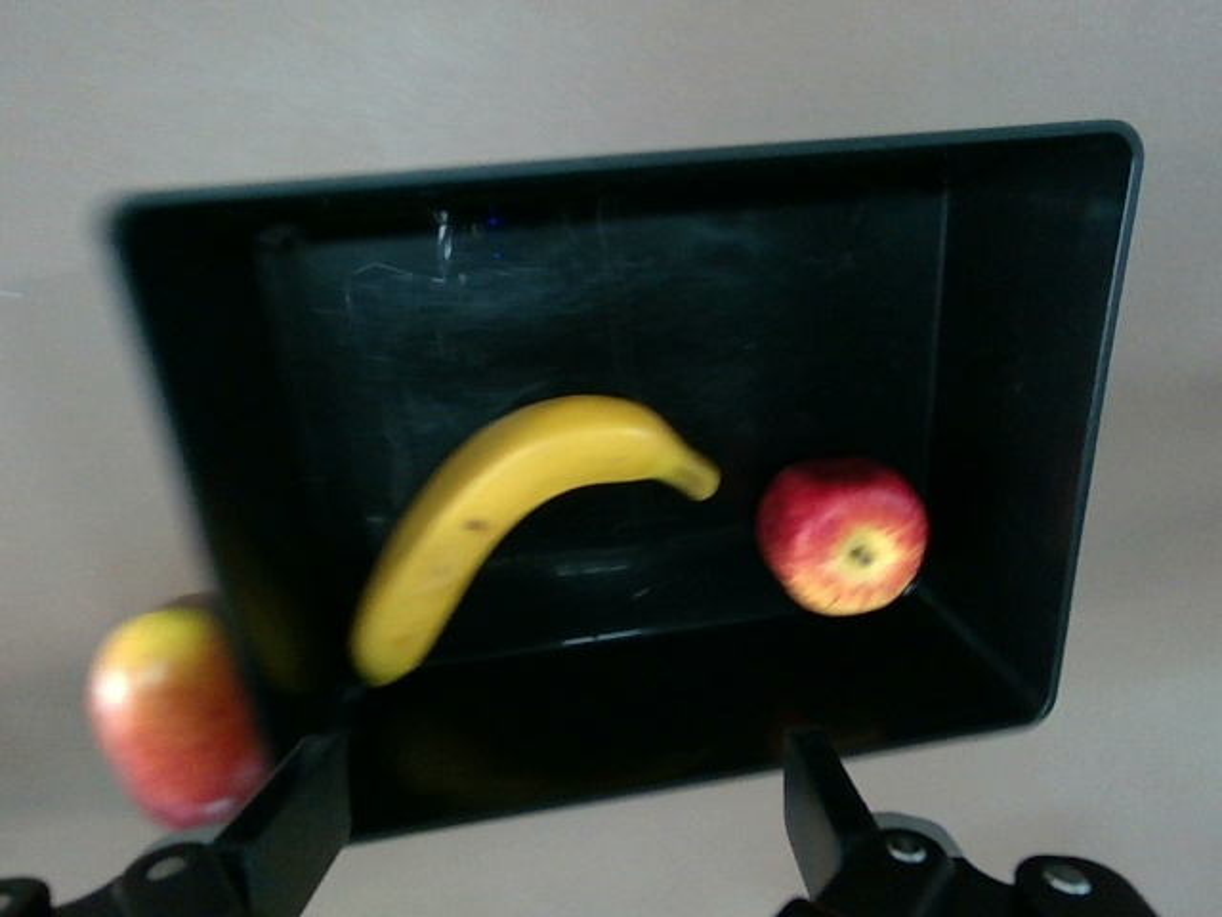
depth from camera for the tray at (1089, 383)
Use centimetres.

27.5 centimetres

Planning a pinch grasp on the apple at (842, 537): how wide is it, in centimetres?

7.4 centimetres

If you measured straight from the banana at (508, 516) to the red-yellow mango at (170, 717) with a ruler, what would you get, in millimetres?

167 millimetres

